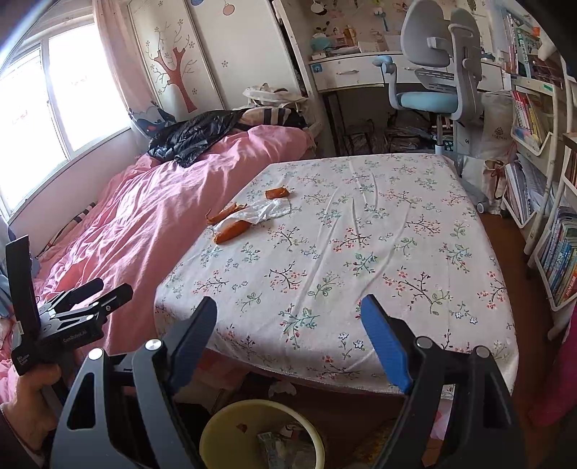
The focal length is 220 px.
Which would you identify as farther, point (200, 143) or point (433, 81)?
point (200, 143)

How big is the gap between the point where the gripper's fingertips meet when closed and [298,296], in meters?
0.132

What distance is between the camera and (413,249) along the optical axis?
0.838ft

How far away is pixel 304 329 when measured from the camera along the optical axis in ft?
0.717

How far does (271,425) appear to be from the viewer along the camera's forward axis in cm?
40.8

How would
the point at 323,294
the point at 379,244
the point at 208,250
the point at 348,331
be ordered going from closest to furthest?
the point at 348,331
the point at 323,294
the point at 379,244
the point at 208,250

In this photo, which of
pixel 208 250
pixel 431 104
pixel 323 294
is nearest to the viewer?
pixel 323 294

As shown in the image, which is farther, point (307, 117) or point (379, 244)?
point (307, 117)

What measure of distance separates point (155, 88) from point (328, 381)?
2.190m

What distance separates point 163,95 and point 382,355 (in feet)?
6.904

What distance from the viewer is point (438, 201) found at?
314 mm

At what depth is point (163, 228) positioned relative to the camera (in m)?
0.412

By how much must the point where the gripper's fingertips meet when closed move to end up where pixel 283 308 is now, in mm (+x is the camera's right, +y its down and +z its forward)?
(-6, 39, 119)

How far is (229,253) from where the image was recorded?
0.360 metres

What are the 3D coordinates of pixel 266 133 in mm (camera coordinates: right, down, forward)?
(-84, -419, 781)

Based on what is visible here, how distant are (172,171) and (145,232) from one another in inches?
17.03

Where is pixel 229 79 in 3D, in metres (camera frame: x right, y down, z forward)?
(-0.403, -1.110, 1.180)

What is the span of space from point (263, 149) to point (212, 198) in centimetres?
29.6

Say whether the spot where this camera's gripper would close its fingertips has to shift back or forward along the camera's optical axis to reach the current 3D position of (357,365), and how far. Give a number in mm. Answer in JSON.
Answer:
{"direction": "forward", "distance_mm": 51}

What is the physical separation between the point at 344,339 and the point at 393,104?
973mm

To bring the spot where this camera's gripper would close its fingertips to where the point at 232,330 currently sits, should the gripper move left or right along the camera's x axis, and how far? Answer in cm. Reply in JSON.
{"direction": "left", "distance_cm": 6.7}

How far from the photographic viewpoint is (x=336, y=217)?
1.187 ft

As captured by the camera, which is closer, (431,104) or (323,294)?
(323,294)

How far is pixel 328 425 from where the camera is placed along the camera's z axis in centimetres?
42.3

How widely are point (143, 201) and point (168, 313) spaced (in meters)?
0.405

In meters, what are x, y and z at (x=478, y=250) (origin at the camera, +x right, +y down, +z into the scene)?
(0.249, 0.010, 0.211)

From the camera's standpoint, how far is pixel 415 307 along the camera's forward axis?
0.642 feet
